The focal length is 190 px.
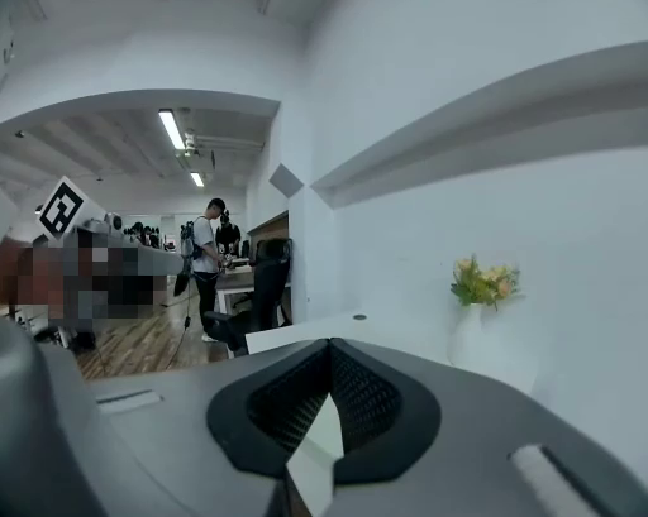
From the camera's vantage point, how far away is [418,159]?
642 mm

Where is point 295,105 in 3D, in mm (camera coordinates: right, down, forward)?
(-219, -1104, 1135)

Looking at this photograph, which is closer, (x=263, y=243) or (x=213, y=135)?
(x=263, y=243)

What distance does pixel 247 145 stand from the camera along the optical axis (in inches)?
125.27

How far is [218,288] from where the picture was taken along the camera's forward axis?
1.742 m

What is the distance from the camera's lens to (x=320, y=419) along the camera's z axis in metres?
0.356

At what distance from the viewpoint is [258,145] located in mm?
3193

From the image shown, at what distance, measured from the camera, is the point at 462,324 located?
0.460m

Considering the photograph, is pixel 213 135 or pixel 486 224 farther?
pixel 213 135

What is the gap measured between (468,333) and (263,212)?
3335mm

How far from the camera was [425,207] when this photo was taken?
648mm

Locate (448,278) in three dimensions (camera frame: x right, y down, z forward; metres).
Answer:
(0.435, 0.076, 0.590)

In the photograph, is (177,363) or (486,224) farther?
(177,363)

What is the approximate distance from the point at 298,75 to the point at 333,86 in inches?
26.33

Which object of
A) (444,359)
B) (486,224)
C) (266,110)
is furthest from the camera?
(266,110)

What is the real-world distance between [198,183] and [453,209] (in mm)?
5826

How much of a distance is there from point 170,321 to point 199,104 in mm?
3153

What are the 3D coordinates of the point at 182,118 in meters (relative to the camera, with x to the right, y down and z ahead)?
(-2.351, -2.251, 2.258)

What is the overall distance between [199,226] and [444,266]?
7.980 feet

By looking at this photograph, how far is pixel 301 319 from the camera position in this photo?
1.417m

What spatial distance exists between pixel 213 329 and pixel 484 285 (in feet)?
5.676

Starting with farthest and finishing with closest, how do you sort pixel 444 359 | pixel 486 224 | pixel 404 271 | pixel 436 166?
pixel 404 271
pixel 436 166
pixel 444 359
pixel 486 224

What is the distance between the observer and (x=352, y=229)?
3.622ft
